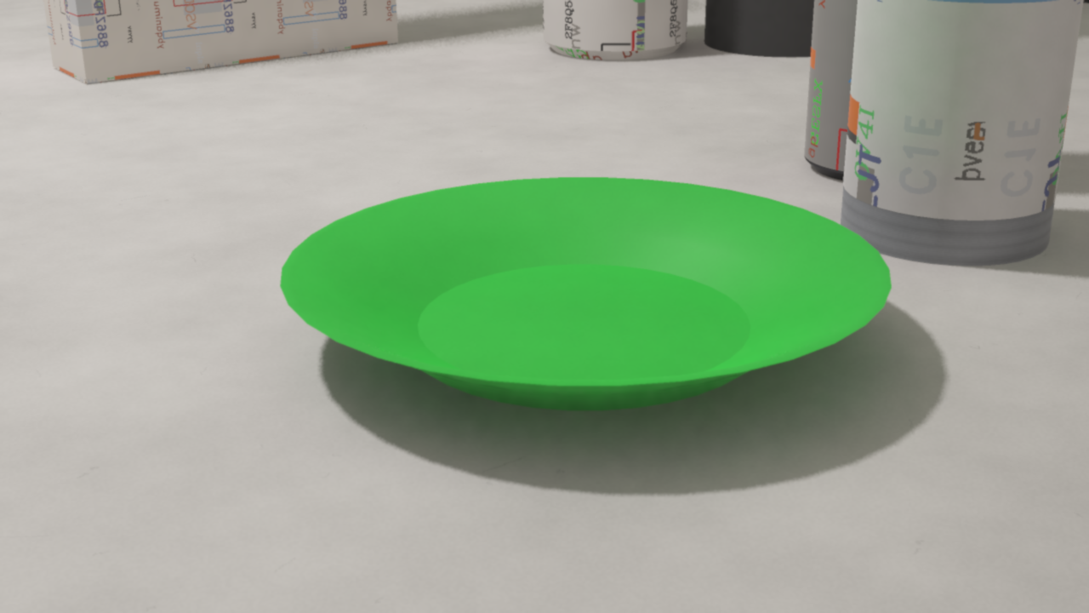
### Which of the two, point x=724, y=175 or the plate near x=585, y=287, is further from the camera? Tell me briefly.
Point x=724, y=175, by depth.

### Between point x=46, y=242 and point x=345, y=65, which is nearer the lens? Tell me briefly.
Closer: point x=46, y=242

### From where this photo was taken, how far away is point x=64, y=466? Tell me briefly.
295 millimeters.

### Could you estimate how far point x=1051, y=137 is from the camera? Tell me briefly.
It's about 406 millimeters away.

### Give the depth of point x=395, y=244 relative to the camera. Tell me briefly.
391 millimeters from the camera.

